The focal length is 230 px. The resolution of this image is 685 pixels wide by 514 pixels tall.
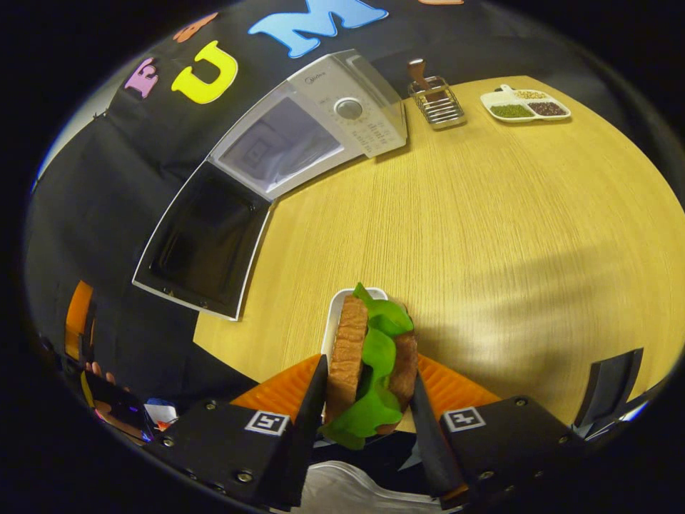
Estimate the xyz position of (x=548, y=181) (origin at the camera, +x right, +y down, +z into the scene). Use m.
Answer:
(0.228, -0.100, 0.165)

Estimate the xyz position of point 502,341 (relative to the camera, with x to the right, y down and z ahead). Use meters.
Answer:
(0.132, 0.080, 0.144)

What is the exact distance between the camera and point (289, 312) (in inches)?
13.02

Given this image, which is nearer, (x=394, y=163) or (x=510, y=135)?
(x=510, y=135)

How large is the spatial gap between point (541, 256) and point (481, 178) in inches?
5.43

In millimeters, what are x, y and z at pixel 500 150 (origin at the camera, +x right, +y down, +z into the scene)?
(213, -171, 226)

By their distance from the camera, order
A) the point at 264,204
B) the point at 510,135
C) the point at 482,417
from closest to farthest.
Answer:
the point at 482,417, the point at 510,135, the point at 264,204

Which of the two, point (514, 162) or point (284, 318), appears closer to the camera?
point (514, 162)

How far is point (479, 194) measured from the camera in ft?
0.73

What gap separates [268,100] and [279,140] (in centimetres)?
13.3

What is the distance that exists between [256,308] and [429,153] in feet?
1.40

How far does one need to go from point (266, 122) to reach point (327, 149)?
0.15 m

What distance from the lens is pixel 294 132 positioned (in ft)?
1.29

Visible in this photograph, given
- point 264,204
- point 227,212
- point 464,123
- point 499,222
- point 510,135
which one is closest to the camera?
point 499,222

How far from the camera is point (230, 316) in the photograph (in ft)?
1.28

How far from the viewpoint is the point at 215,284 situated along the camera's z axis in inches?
15.36

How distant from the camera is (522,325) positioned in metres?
0.14

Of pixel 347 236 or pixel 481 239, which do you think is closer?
pixel 481 239

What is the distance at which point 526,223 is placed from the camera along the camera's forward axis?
0.17 m

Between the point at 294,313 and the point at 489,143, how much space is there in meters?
0.41

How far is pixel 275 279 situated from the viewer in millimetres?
397

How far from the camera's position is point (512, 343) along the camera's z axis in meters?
0.14

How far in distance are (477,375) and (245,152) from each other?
1.943 ft
